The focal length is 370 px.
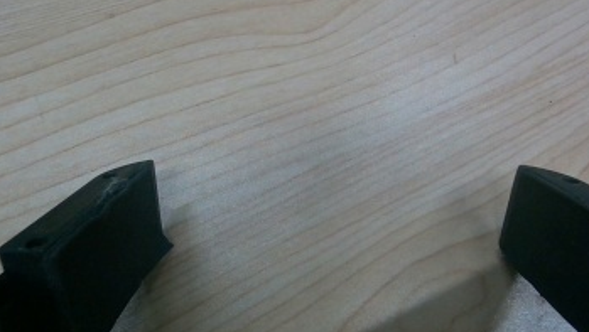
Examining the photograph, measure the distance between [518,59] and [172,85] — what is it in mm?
116

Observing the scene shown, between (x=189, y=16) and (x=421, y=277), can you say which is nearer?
(x=421, y=277)

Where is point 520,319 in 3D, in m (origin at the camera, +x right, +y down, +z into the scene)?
(0.055, 0.038, 0.088)

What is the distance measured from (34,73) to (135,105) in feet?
0.12

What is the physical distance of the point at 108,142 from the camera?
0.359 feet

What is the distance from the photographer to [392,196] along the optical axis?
102 mm

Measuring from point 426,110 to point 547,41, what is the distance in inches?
2.19

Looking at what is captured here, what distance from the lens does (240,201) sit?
0.333ft

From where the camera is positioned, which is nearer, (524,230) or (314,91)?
(524,230)

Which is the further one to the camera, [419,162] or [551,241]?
[419,162]

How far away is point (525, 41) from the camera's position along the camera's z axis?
127 millimetres

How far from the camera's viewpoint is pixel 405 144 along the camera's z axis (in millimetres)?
109

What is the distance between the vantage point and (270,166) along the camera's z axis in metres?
0.11

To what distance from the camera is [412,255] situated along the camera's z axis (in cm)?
9.5

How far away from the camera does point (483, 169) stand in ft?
0.35

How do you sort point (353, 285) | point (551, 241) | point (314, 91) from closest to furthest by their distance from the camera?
point (551, 241) < point (353, 285) < point (314, 91)

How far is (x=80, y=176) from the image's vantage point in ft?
0.34

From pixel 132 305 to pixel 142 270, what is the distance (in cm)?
1.7

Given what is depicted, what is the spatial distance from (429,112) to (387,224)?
0.132ft

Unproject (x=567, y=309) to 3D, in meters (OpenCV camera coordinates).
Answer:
(0.051, 0.027, 0.068)

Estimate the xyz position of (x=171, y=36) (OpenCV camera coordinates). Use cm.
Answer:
(-4.3, -4.5, 12.8)

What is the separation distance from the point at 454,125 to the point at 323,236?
0.177 ft

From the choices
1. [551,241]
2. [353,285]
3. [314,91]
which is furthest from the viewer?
[314,91]
